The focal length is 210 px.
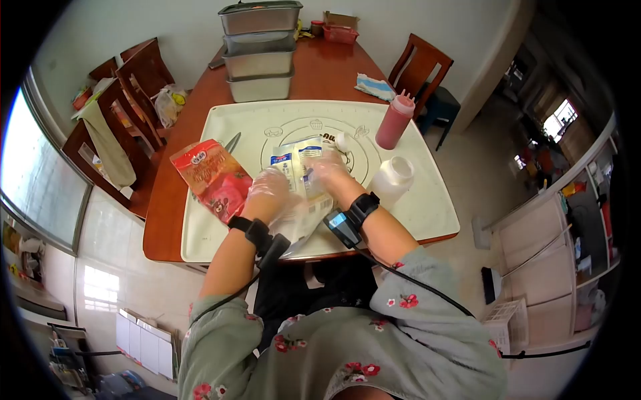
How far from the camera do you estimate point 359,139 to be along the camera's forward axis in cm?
56.1

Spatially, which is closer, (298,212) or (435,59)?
(298,212)

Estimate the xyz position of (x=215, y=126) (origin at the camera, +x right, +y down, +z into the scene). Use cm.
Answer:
(-29.0, -22.4, 53.0)

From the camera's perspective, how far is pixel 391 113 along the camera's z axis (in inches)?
18.07

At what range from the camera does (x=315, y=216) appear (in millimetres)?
399

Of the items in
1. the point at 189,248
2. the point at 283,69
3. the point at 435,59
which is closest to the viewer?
the point at 189,248

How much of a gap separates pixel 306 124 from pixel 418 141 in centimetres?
37.1

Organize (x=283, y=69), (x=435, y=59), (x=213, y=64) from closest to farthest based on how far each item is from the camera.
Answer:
(x=283, y=69) < (x=213, y=64) < (x=435, y=59)

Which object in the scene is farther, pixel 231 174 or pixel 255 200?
pixel 231 174

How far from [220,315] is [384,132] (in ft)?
1.794

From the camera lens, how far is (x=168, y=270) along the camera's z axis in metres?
0.864

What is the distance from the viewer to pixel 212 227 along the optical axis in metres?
0.403

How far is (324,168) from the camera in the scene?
1.266 ft

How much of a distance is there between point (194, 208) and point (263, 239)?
0.736ft

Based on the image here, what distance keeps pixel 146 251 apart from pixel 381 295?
50.3 centimetres

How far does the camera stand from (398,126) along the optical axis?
48.3 cm

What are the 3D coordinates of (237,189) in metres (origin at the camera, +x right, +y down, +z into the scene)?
(-0.156, -0.025, 0.400)

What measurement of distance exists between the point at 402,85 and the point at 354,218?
56.55 inches

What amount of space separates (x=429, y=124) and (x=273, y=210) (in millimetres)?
1791

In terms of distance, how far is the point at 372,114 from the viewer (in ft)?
2.016

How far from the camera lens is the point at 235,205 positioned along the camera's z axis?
1.262 feet

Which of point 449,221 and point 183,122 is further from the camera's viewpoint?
point 183,122

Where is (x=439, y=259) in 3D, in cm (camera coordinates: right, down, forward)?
(102.0, 46.5, 139.1)
